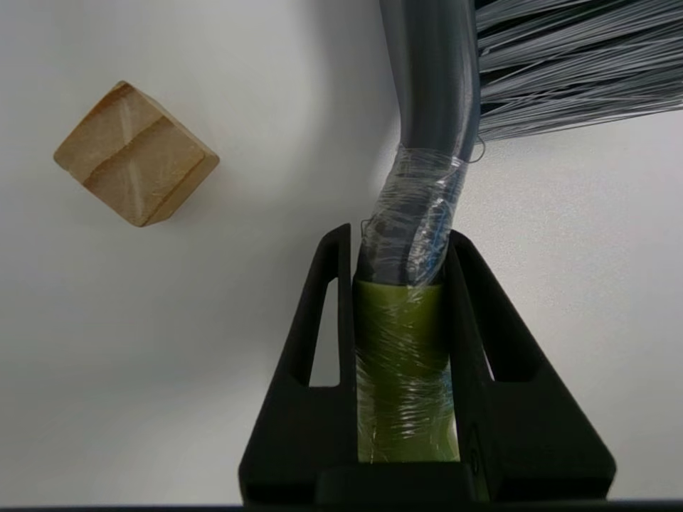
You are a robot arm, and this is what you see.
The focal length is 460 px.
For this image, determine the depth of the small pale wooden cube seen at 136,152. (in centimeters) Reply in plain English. From the viewpoint of this photo, the small pale wooden cube seen at 136,152 is 11.0 cm away.
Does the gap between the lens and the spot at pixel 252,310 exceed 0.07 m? Yes.
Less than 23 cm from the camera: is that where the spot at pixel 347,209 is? Yes.
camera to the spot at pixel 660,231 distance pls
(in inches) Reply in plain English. The camera is separated from the spot at pixel 660,231 by 6.2 in.
